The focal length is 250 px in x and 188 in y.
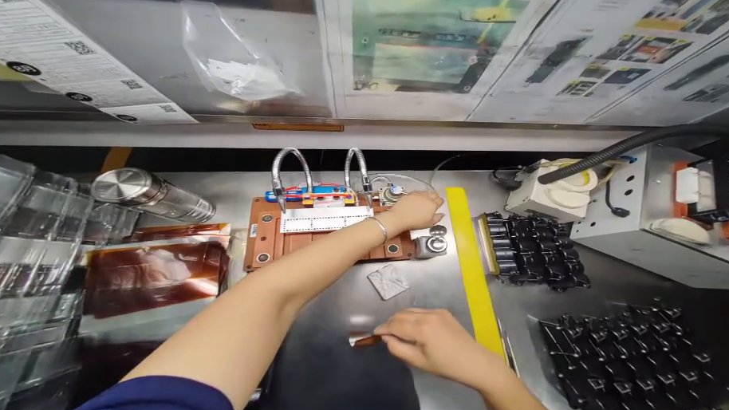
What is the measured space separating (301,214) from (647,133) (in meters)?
0.697

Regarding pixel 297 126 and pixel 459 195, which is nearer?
pixel 297 126

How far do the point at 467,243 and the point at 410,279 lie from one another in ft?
0.560

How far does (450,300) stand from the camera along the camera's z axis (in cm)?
52.8

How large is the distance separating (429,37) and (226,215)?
0.584 metres

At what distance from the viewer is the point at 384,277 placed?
51.3 cm

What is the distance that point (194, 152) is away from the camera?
62.58 inches

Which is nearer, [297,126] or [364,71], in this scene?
[364,71]

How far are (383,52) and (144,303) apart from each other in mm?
676

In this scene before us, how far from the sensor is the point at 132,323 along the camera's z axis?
0.454m

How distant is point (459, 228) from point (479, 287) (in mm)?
171

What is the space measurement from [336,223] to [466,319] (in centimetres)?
37.2

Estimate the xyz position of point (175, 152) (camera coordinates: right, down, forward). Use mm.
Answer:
(-1107, -418, 1568)

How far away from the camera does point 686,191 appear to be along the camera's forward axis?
0.418m

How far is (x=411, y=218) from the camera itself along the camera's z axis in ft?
1.323

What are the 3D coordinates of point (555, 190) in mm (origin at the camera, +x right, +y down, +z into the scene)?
(423, -41, 514)

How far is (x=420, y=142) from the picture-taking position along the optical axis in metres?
0.559

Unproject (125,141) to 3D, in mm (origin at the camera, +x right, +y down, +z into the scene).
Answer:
(-508, -181, 576)

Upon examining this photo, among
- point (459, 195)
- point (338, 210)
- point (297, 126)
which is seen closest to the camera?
point (297, 126)

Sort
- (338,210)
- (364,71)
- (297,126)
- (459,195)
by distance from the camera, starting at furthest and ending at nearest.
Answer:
(459,195)
(338,210)
(297,126)
(364,71)

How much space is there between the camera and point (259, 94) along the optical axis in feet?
0.934

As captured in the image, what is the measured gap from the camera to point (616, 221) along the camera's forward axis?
1.551ft
